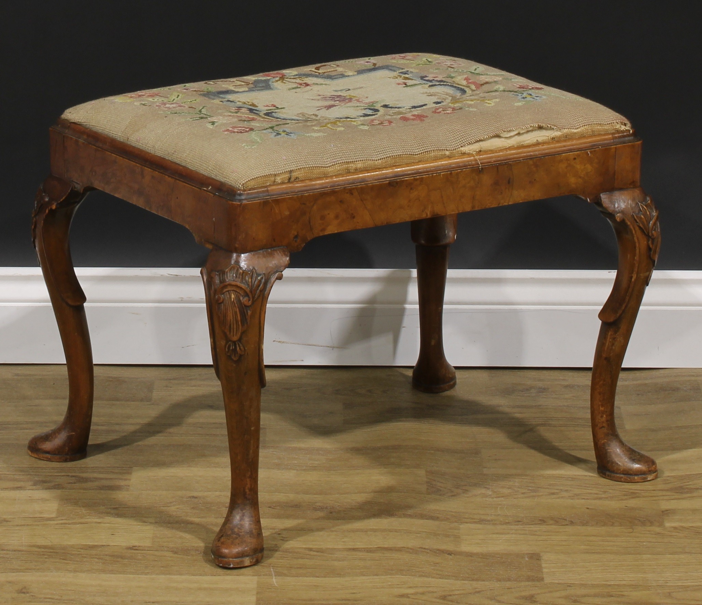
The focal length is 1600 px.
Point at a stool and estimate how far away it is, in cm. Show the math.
Position in the image: (333, 186)
Opposite edges: (38, 240), (637, 186)
Size in pixels = √((637 − 38)² + (240 − 186)²) = 601 px
Real size ≈ 62.0 cm
Depth = focal length × real size / size in pixels = 1600 × 62.0 / 601 = 165.1 cm
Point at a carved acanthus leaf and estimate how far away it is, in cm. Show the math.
Position in the image: (235, 302)
Opposite edges: (231, 358), (238, 265)
Size in pixels = √((238 − 231)² + (358 − 265)²) = 93 px
Real size ≈ 9.0 cm
Depth = focal length × real size / size in pixels = 1600 × 9.0 / 93 = 154.8 cm
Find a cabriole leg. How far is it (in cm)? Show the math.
Position in the image: (241, 385)
Opposite edges: (239, 565), (241, 256)
Size in pixels = √((241 − 239)² + (565 − 256)²) = 309 px
Real size ≈ 30.6 cm
Depth = focal length × real size / size in pixels = 1600 × 30.6 / 309 = 158.4 cm
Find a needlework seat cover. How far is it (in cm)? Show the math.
Position in the image: (340, 116)
Opposite edges: (62, 116), (618, 116)
Size in pixels = 618 − 62 = 556 px
Real size ≈ 57.4 cm
Depth = focal length × real size / size in pixels = 1600 × 57.4 / 556 = 165.2 cm
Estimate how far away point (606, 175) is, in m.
1.70
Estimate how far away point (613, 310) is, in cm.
177.5
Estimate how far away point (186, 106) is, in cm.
167.7
